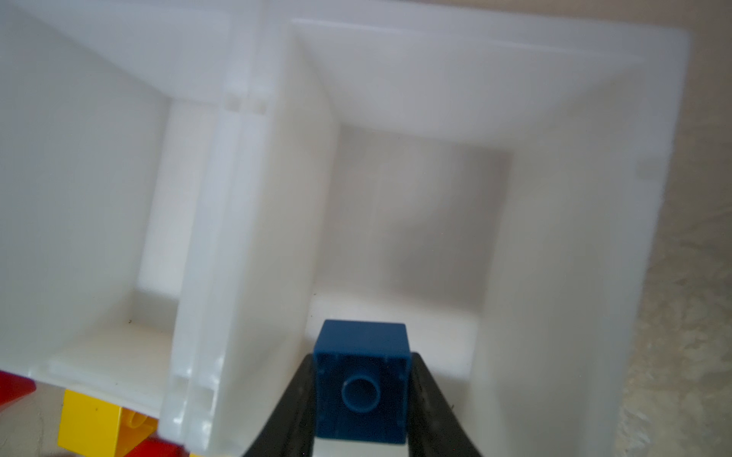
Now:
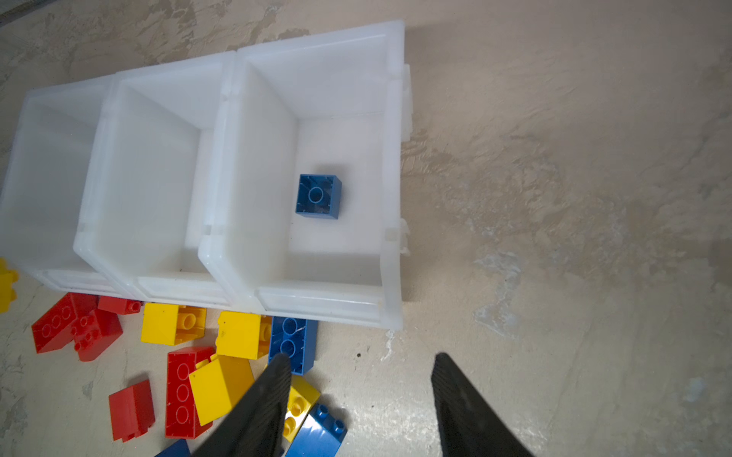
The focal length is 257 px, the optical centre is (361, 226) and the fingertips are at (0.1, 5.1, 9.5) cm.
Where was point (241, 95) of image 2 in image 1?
[271, 105]
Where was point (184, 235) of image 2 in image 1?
[138, 269]
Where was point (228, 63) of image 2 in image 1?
[246, 15]
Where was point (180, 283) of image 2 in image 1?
[124, 390]
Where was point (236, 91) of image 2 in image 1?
[261, 94]
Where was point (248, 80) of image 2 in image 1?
[287, 70]
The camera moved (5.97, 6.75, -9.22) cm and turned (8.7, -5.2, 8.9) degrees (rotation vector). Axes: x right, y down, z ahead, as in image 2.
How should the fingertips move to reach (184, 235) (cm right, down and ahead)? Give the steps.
In image 1: (138, 269)
Lens distortion: small
Corrected for the turn = (138, 269) rotated by (-8.7, 5.2, -8.9) degrees = (179, 338)
Shift in y = 338 - 235 = 103 px
Pixels from centre = 338 - 226 = 112 px
Depth = (focal length * move down - pixels from centre * move ahead) / shift = (257 * 6.75 - 112 * (-9.22)) / 103 = (1734.75 - (-1032.64)) / 103 = 2767.39 / 103 = 26.9 cm
Right of the camera = (x - centre x) * depth / focal length = (184 - 361) * 26.9 / 257 = -18.5 cm
Down from the camera = (y - centre y) * depth / focal length = (235 - 226) * 26.9 / 257 = 0.9 cm
From the fingertips = (right, down, depth) - fingertips = (-18.5, 0.9, 26.9) - (0.1, 5.1, 9.5) = (-18.6, -4.2, 17.4) cm
Would closing now pinch that exact spot? no
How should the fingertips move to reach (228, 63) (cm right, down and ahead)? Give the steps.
In image 1: (246, 15)
Lens distortion: small, but non-square pixels can throw off triangulation
Depth by eye: about 18.9 cm
Right of the camera: about -9.8 cm
Down from the camera: about -11.2 cm
From the fingertips = (right, down, depth) - fingertips = (-9.8, -11.2, 18.9) - (0.1, 5.1, 9.5) = (-9.9, -16.3, 9.4) cm
Would closing now pinch that exact spot? no
